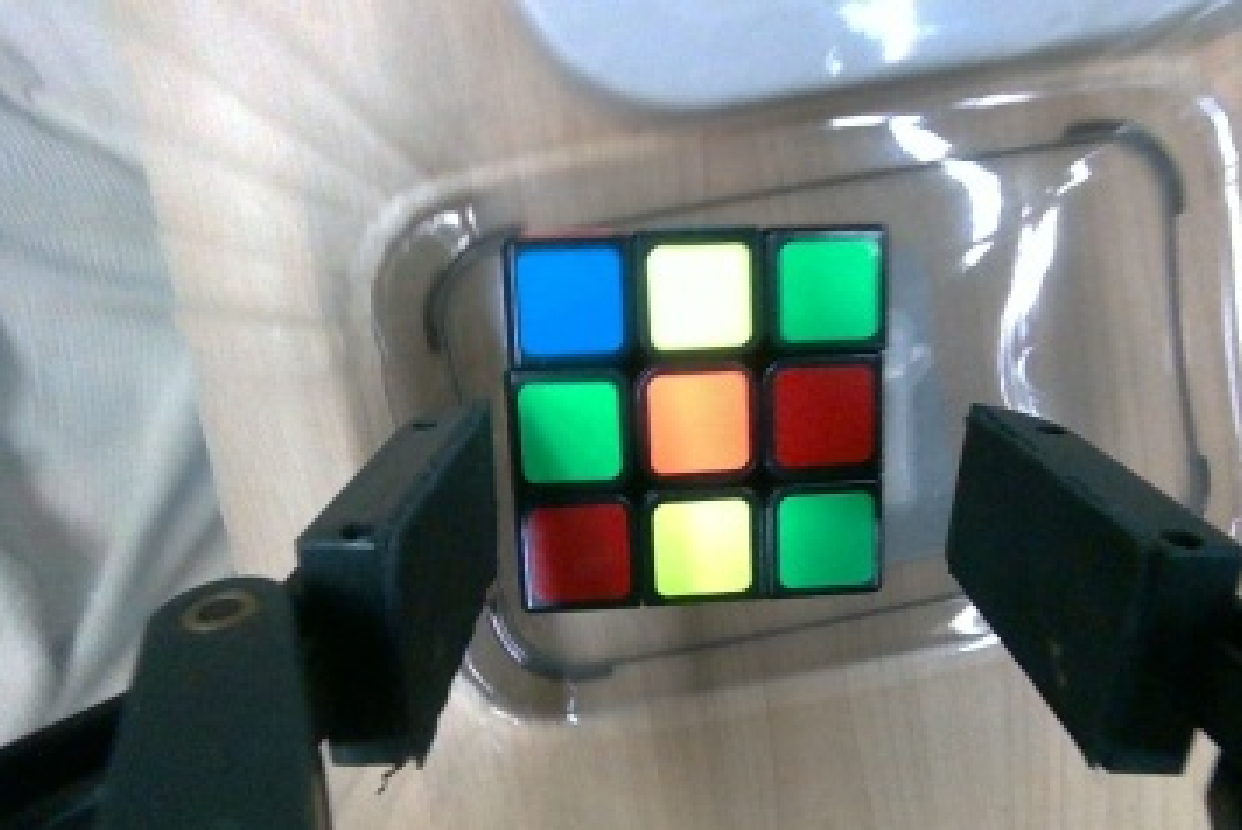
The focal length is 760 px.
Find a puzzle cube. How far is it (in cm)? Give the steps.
Pixel: (697, 418)
Edges: (692, 231), (702, 599)
Span in the image = √((702 - 692)² + (599 - 231)²) = 368 px
True span ≈ 4.4 cm
Depth = focal length · true span / span in the image = 760 · 4.4 / 368 = 9.1 cm
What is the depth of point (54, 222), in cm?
16.9
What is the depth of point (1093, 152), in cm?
17.0
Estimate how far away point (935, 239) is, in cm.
17.1
